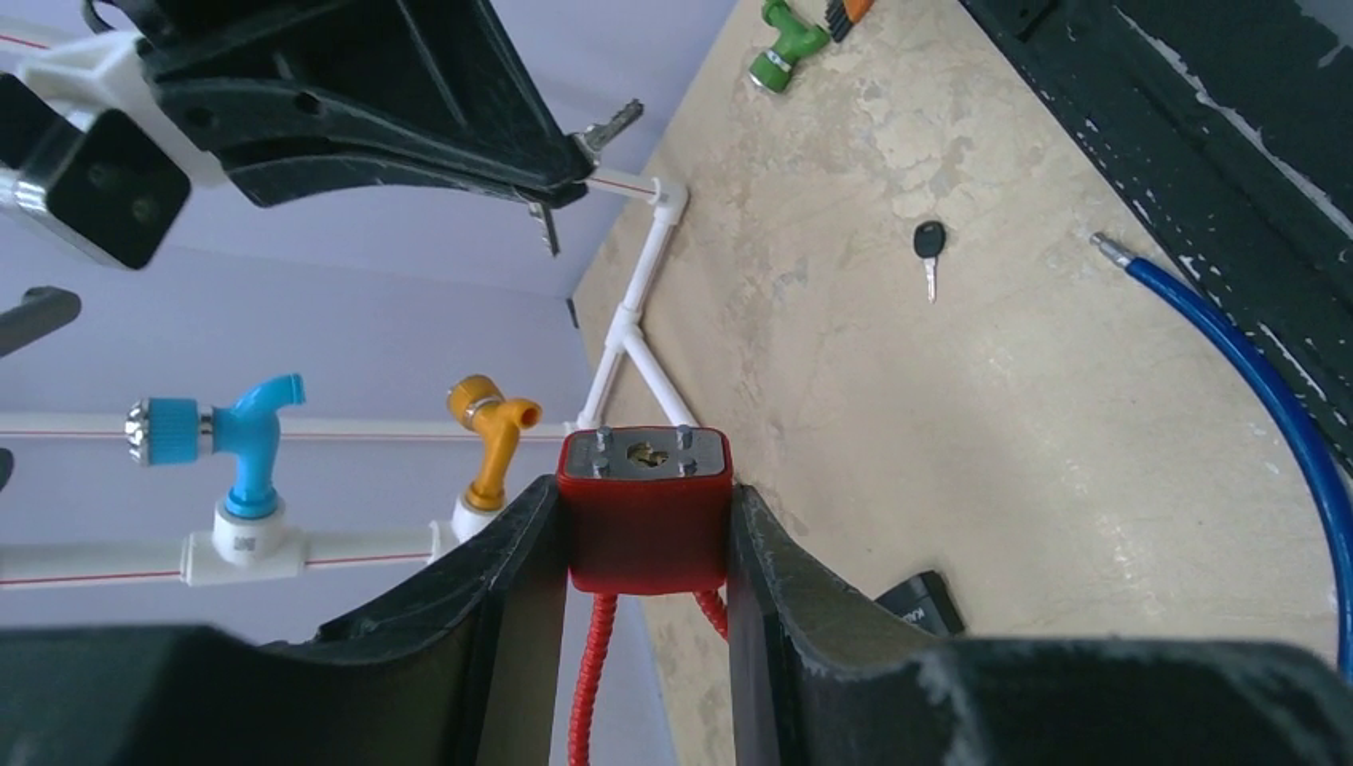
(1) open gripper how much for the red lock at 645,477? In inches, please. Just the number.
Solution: 1.2
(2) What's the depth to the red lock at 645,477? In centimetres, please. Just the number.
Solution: 12.6
